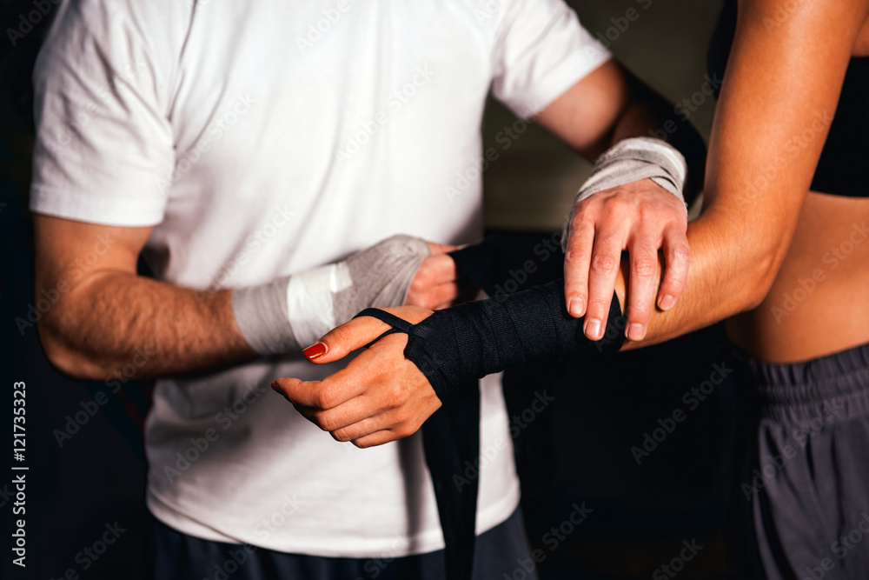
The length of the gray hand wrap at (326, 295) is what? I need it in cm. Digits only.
22.1
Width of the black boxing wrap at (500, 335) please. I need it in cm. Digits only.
6.4
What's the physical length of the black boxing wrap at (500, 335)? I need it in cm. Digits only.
23.7
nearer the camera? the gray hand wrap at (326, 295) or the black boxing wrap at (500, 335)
black boxing wrap
